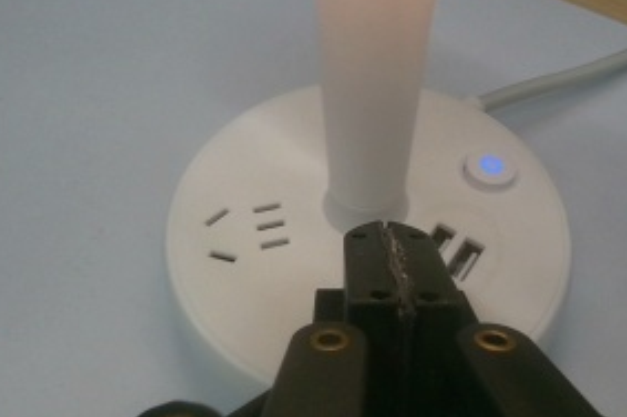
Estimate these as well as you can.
The round button lies at roughly 0.143 meters from the camera.
The real-world width of the round button is close to 0.015 meters.
